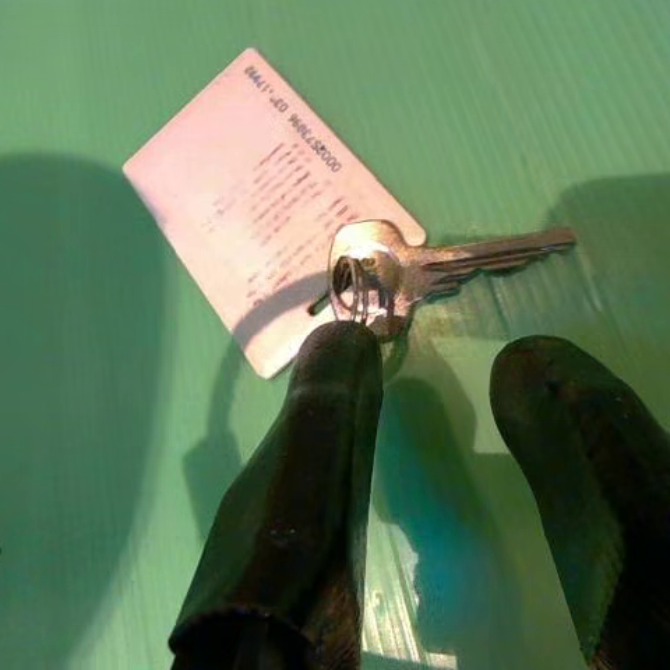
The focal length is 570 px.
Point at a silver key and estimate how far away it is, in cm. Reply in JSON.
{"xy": [381, 275], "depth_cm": 12.1}
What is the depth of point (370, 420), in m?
0.09
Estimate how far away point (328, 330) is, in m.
0.11
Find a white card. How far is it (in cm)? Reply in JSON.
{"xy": [249, 184], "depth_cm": 14.1}
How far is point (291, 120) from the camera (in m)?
0.14
